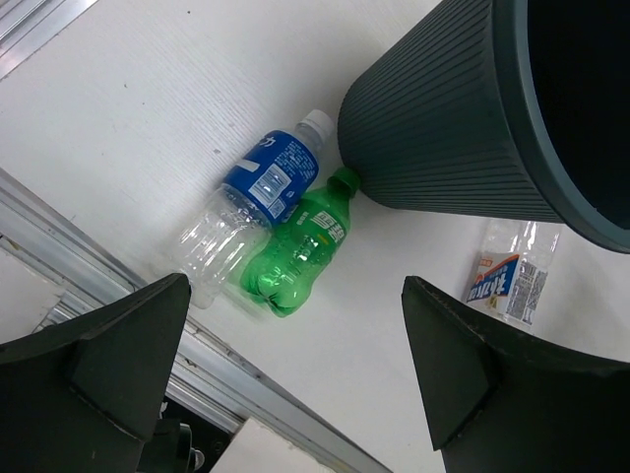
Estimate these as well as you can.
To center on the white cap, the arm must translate right.
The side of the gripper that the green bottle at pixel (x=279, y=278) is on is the left.
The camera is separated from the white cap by 0.359 m.
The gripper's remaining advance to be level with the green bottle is 0.104 m.
